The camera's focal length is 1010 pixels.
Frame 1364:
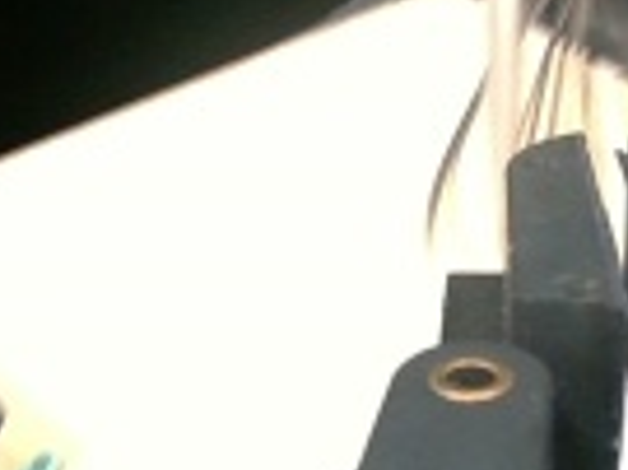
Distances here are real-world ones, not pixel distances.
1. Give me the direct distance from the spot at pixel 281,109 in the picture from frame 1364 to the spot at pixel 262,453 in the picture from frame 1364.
The distance is about 24.7cm.
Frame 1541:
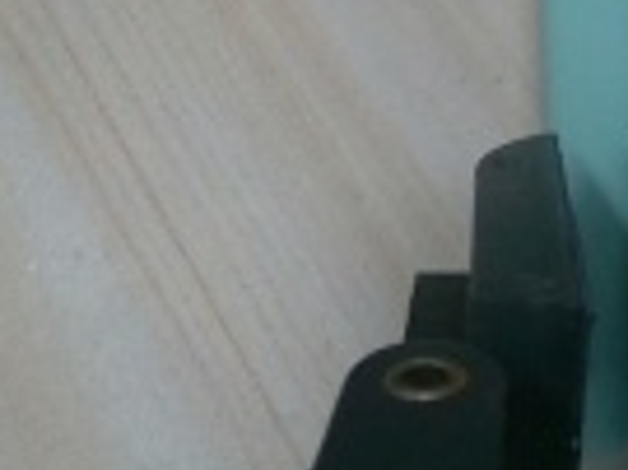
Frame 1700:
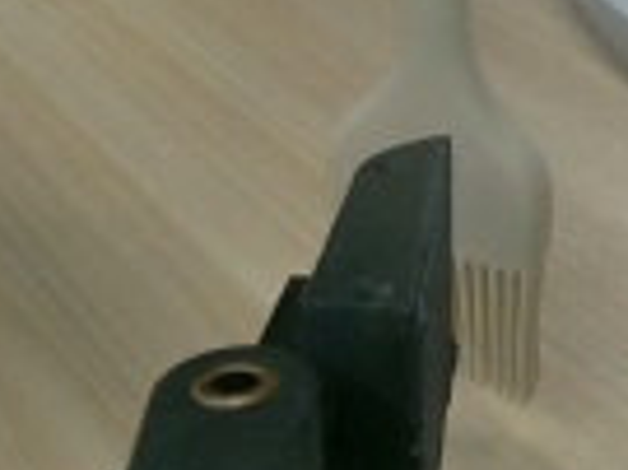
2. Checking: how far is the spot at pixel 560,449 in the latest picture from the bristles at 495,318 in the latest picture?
My estimate is 2.5cm.
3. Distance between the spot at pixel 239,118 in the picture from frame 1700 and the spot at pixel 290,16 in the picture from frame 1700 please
They're about 3.3cm apart.
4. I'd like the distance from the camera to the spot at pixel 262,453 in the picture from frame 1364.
Looks like 41.8cm.
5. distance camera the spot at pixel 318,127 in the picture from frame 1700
Maybe 22.4cm.
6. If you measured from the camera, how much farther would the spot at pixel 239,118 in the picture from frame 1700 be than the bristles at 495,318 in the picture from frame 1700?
The spot at pixel 239,118 in the picture from frame 1700 is farther by 7.7cm.
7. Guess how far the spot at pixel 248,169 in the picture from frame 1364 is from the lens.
I'd say 56.4cm.
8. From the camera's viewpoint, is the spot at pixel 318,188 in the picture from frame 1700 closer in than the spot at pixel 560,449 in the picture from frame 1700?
No
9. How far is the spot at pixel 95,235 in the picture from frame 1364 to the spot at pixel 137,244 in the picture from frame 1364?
Estimated: 2.4cm.
